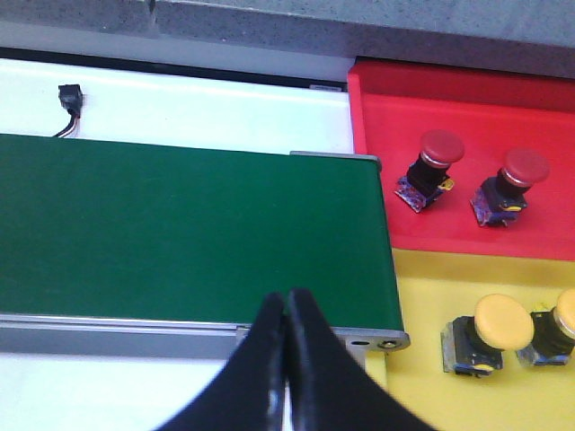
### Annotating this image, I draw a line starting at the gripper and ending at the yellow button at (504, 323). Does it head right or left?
Right

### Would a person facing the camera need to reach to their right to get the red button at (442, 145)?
No

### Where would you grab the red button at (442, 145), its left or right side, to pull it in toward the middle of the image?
Left

